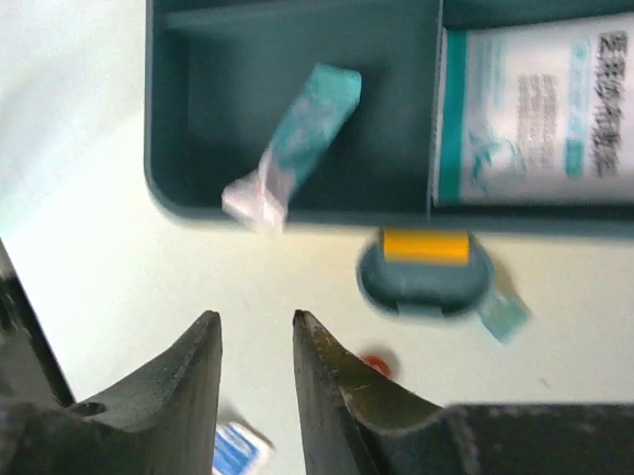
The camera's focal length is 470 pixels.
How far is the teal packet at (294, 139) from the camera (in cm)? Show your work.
Actual size ≈ 6.9 cm
Edges: (244, 223), (338, 68)
Size in pixels = √((338 − 244)² + (223 − 68)²) = 181 px
Distance = focal length × actual size ÷ size in pixels = 470 × 6.9 ÷ 181 = 17.9 cm
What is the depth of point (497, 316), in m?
0.262
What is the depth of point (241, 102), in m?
0.196
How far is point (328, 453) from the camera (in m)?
0.075
